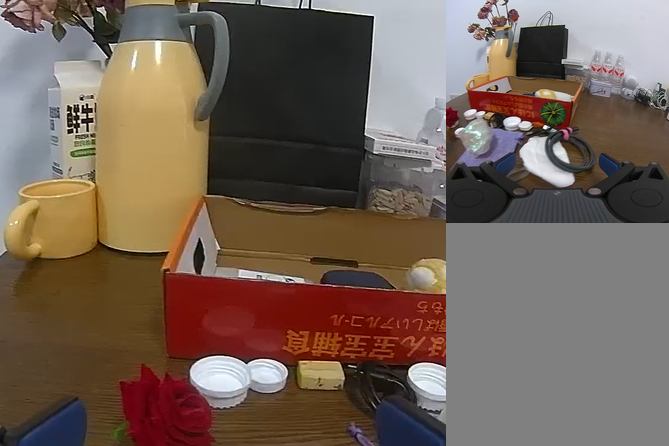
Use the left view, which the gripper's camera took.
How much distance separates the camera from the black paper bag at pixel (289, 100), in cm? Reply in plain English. The black paper bag at pixel (289, 100) sits 63.1 centimetres from the camera.
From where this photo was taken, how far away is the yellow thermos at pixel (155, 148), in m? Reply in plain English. Seen from the camera, the yellow thermos at pixel (155, 148) lies at a depth of 0.503 metres.
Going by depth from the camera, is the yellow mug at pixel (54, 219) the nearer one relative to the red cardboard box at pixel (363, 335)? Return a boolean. False
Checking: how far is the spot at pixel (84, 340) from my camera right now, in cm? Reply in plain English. The depth of the spot at pixel (84, 340) is 35.0 centimetres.
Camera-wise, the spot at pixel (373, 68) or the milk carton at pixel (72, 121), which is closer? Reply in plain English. Of the spot at pixel (373, 68) and the milk carton at pixel (72, 121), the shallower in depth is the milk carton at pixel (72, 121).
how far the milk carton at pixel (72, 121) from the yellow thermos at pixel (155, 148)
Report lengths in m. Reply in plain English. A straight line from the milk carton at pixel (72, 121) to the yellow thermos at pixel (155, 148) would be 0.152 metres long.
